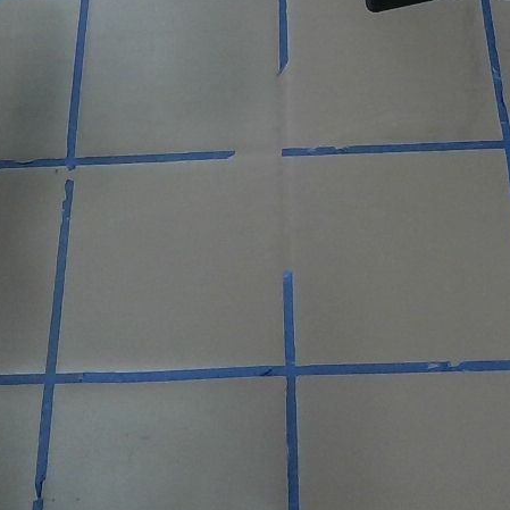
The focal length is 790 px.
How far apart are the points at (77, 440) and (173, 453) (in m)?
0.09
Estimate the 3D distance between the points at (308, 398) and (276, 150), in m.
0.27
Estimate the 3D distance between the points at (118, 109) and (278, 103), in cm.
18.5
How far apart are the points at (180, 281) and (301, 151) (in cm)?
19.6
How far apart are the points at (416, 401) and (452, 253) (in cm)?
15.7
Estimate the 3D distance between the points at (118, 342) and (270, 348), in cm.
15.5
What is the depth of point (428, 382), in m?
0.77
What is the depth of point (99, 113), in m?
0.92
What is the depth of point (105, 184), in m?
0.88
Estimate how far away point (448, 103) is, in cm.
90.1
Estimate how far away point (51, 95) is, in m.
0.93
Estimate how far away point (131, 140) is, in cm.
90.1
